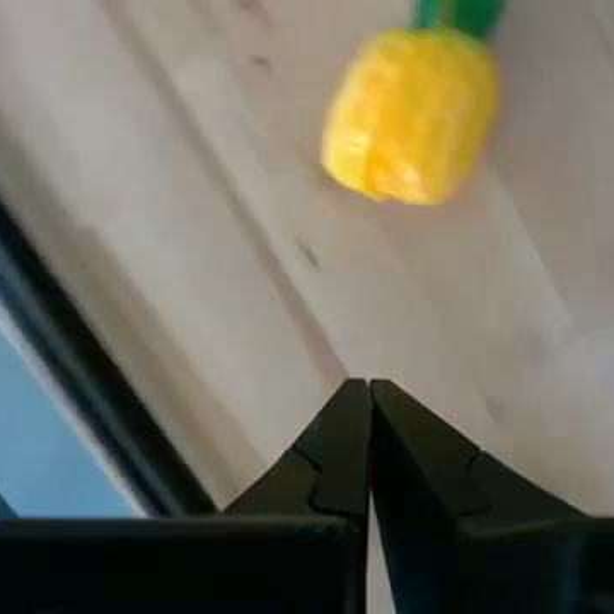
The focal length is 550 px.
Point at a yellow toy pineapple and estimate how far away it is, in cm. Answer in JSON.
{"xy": [415, 104], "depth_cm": 15.8}
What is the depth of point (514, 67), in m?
0.18
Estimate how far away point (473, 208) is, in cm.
20.3
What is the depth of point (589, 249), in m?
0.20
